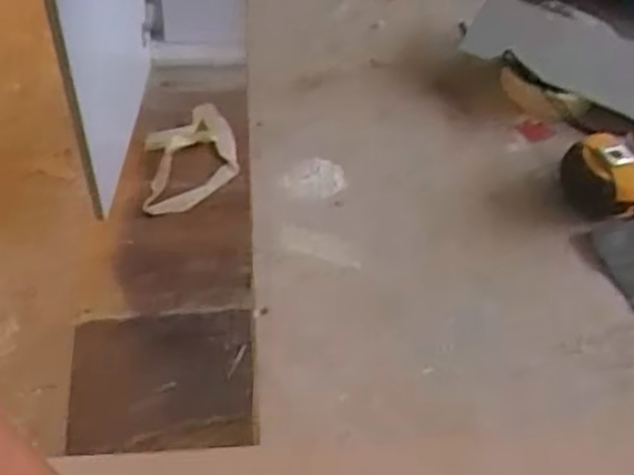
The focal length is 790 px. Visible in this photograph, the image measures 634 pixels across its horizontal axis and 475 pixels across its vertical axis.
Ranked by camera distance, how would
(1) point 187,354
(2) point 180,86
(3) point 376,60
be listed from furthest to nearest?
(2) point 180,86, (1) point 187,354, (3) point 376,60

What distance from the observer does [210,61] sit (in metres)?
1.884

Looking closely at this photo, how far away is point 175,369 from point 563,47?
0.943 m

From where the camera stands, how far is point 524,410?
54.6 centimetres

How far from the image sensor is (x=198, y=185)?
170.2cm

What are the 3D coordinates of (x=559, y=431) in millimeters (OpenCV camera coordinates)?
(163, 130, 535)

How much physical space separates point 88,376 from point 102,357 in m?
0.044

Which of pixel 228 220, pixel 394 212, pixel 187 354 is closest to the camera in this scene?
pixel 394 212

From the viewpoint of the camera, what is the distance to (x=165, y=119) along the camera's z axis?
183.2cm

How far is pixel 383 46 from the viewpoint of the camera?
0.798 meters

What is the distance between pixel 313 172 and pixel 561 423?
28.4cm

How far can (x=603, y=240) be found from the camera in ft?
2.064

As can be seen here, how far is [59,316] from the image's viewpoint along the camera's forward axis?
154.6 centimetres

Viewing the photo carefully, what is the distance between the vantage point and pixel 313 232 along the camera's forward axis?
2.095 feet

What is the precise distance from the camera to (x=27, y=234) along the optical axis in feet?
5.550

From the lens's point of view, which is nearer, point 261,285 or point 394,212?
point 261,285

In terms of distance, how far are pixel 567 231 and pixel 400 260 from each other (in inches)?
5.40

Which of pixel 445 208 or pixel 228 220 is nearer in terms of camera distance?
pixel 445 208

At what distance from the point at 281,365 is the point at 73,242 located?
1190mm

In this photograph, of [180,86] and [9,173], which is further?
[180,86]

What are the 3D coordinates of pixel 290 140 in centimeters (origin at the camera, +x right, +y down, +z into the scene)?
(-2.4, -8.6, 70.4)

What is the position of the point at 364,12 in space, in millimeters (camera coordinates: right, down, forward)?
(50, -235, 828)

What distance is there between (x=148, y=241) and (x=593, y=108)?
3.524 feet
